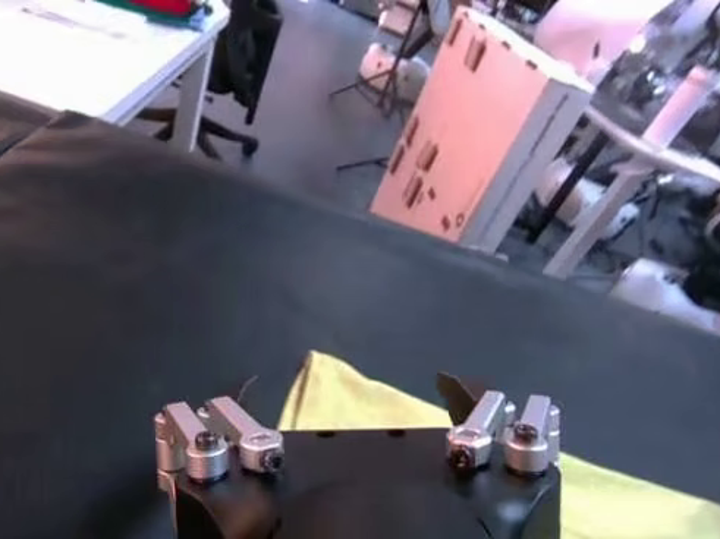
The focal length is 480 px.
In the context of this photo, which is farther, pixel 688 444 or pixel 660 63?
pixel 660 63

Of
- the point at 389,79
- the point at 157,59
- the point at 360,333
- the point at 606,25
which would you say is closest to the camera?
the point at 360,333

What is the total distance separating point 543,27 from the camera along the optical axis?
2578 millimetres

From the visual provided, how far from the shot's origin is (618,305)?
0.510 metres

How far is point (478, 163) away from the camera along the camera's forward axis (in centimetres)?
119.6

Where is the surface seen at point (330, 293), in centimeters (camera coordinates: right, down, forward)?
(-2.2, 1.8, 35.3)

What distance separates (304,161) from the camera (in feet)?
7.493

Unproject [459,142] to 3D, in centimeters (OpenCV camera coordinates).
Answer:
(26.6, -34.1, 131.5)

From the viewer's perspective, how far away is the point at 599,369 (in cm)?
41.1

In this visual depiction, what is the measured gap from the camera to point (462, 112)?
1.328 meters

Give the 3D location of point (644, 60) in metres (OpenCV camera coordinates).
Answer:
(1.494, -1.099, 2.610)

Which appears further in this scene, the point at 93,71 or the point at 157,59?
the point at 157,59

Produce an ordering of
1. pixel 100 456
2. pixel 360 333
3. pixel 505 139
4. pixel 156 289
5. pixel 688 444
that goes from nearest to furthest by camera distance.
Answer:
pixel 100 456 → pixel 156 289 → pixel 360 333 → pixel 688 444 → pixel 505 139

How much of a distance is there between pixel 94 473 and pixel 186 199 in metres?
0.223

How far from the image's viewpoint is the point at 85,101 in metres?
0.441

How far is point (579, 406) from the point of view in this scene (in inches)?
14.41

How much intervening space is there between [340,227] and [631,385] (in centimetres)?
27.7

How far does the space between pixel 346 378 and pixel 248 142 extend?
1940mm

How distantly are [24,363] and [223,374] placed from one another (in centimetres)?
9.9

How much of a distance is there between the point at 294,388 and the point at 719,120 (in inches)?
198.00

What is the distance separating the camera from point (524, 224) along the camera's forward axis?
8.321 ft

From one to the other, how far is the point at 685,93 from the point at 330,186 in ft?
4.463

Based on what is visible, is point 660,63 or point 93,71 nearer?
point 93,71
